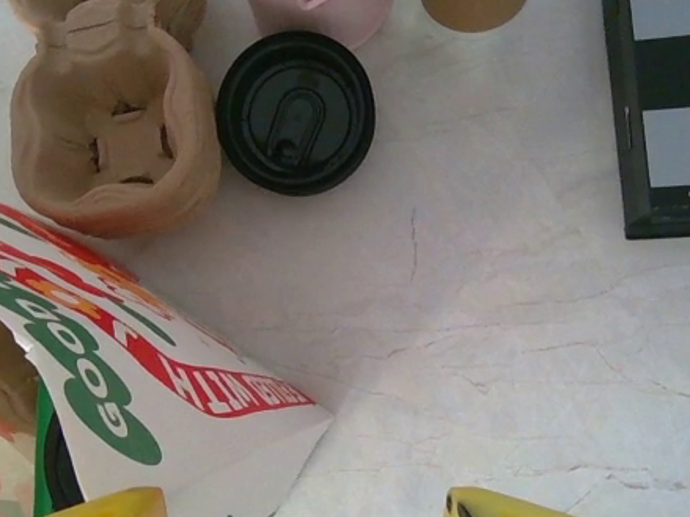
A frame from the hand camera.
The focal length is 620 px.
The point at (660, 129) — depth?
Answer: Roughly 331 mm from the viewpoint.
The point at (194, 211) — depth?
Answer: Roughly 345 mm from the viewpoint.
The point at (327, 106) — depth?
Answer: Roughly 364 mm from the viewpoint.
